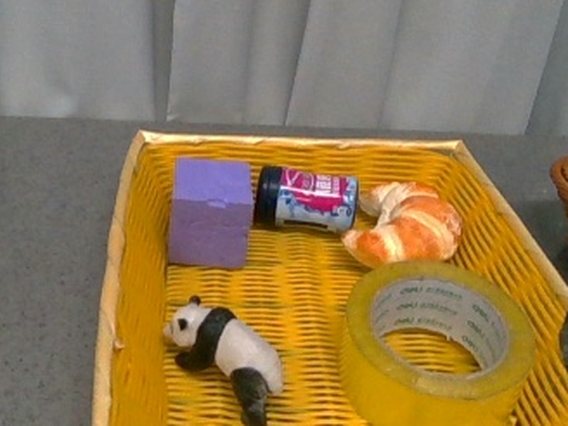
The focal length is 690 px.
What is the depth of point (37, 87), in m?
0.713
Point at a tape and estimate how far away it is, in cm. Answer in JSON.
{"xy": [437, 399], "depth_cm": 37.6}
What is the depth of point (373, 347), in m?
0.402
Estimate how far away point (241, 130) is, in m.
0.726
